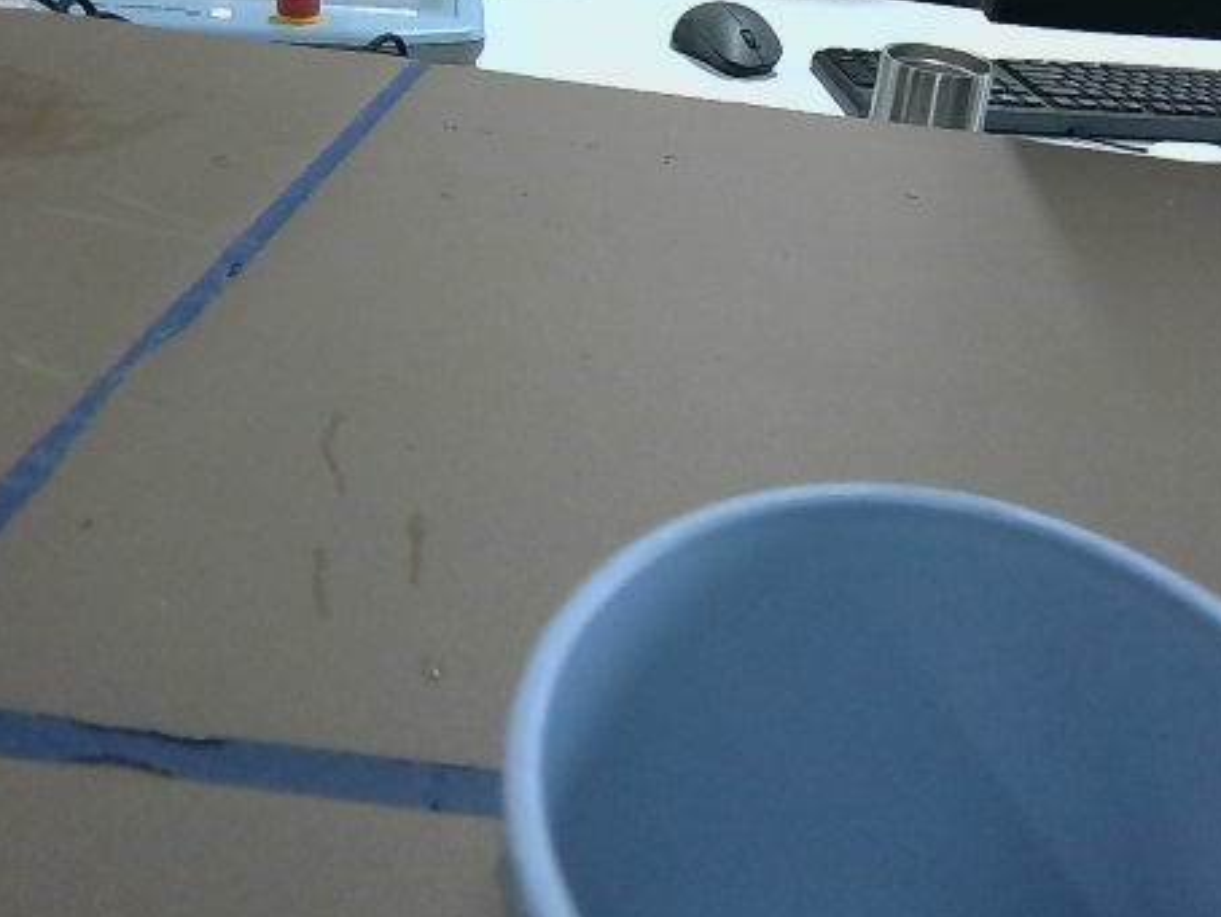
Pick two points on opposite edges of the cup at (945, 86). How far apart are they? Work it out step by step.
Real size ≈ 5.4 cm
Endpoints: (878, 79), (988, 92)
Size in the image = √((988 − 878)² + (92 − 79)²) = 111 px
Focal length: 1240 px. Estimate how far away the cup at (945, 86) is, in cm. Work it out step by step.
Distance = focal length × real size ÷ size in the image = 1240 × 5.4 ÷ 111 = 60.3 cm
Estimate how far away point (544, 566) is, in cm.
28.1
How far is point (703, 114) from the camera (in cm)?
57.0
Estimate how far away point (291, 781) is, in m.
0.22
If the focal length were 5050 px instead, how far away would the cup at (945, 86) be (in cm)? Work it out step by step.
Distance = focal length × real size ÷ size in the image = 5050 × 5.4 ÷ 111 = 245.7 cm
